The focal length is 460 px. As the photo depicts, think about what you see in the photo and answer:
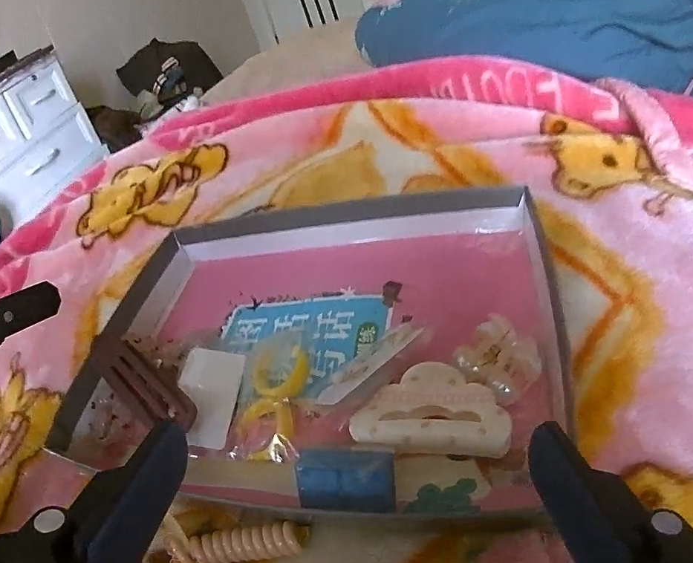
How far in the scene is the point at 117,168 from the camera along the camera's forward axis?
61.1 cm

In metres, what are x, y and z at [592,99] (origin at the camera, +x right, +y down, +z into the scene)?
(0.236, -0.180, 0.372)

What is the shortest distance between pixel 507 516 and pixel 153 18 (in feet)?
8.95

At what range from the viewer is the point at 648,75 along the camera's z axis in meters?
0.37

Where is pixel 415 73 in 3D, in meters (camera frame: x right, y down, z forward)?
(0.080, -0.246, 0.496)

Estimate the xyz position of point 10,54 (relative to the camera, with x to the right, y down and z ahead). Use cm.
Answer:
(-119.3, -82.3, 114.2)

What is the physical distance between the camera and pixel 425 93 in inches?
19.56

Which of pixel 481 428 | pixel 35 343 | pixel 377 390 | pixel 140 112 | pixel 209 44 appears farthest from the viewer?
pixel 209 44

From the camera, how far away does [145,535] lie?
0.08 m

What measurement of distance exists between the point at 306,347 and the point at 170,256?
17.4cm

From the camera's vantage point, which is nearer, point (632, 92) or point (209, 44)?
point (632, 92)

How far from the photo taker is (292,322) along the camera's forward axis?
30.9cm

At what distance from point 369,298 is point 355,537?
158 millimetres

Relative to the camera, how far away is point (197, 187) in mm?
537

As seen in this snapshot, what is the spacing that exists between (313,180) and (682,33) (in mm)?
455

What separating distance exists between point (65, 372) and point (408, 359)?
0.31 metres

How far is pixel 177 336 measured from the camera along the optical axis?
1.106 feet

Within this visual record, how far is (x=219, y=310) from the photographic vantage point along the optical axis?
0.34 m

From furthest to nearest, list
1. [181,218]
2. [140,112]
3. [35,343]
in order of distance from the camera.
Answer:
1. [140,112]
2. [181,218]
3. [35,343]

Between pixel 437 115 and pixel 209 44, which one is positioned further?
pixel 209 44

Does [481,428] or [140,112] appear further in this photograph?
[140,112]

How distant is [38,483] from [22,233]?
39.2 centimetres

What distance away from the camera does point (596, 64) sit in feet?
1.25
